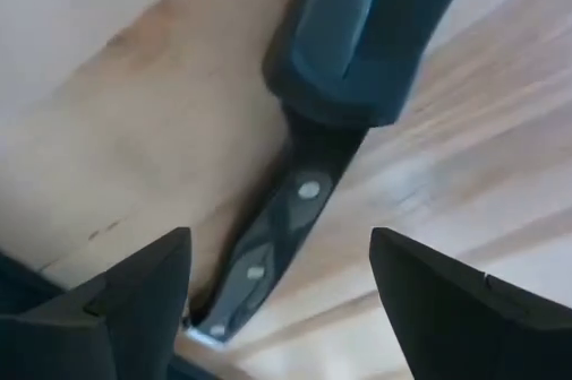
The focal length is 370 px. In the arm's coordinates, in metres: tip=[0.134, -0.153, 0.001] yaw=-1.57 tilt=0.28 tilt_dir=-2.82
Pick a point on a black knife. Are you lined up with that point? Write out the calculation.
Black knife: at (274, 239)
Spot straight below the gripper: (282, 221)
Gap right in the image ≈ -0.003 m
Gap up in the image ≈ -0.008 m
Image right, in the arm's axes = (cos(yaw), sin(yaw)) = (cos(-1.57), sin(-1.57)) = (0.001, -1.000)
Image up, in the arm's axes = (-sin(yaw), cos(yaw)) = (1.000, 0.001)
Move = gap right · image right + gap up · image up = -0.003 · (0.001, -1.000) + (-0.008) · (1.000, 0.001) = (-0.008, 0.003) m
Goal = tip + move = (0.134, -0.153) + (-0.008, 0.003) = (0.126, -0.150) m
Distance to move = √((-0.008)² + 0.003²) = 0.009 m
Lined up (within 0.02 m)? 0.009 < 0.02, so yes
